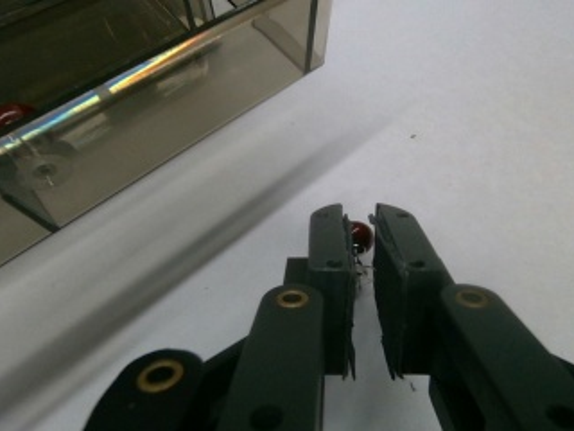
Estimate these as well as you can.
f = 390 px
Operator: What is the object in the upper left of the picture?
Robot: It is a see-through plastic box or container with straight edges.
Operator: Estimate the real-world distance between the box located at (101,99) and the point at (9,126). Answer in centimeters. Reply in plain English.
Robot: The vector from the box located at (101,99) to the point at (9,126) has a length of 1.4 centimetres.
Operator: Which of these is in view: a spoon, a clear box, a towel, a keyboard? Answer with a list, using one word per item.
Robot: Box
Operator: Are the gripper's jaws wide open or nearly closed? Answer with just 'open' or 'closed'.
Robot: Closed
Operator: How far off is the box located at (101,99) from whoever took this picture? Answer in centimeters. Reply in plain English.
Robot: The z-distance from the camera to the box located at (101,99) is 6.8 centimetres.
